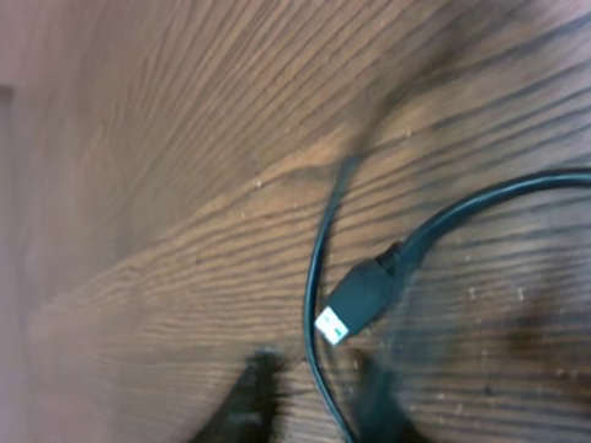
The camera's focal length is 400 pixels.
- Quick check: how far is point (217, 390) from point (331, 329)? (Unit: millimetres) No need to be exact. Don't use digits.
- one hundred six millimetres
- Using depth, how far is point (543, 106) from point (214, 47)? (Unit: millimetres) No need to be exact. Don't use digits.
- one hundred sixty-seven millimetres
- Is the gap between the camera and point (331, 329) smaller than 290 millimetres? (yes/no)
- yes
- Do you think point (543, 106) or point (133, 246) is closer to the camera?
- point (543, 106)
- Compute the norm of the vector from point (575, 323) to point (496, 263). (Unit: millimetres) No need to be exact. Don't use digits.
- twenty-two millimetres
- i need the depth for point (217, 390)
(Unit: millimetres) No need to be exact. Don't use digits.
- two hundred seventeen millimetres
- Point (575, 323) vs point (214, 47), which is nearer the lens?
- point (575, 323)
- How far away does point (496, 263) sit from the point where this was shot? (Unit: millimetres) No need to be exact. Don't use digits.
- one hundred three millimetres
